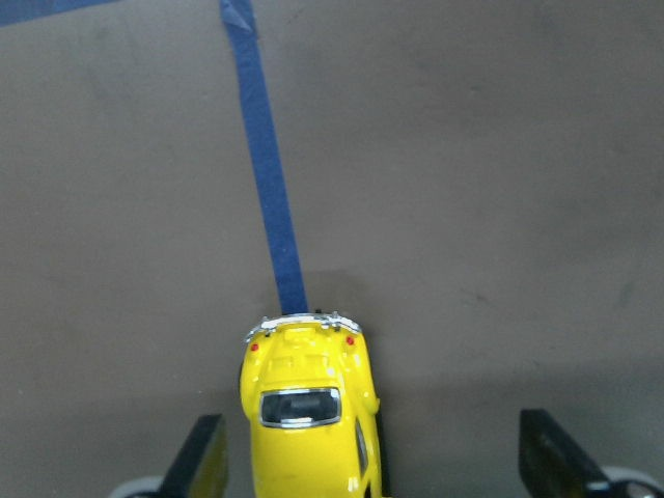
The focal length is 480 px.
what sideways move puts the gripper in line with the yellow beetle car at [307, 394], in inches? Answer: Left: 0.8 in.
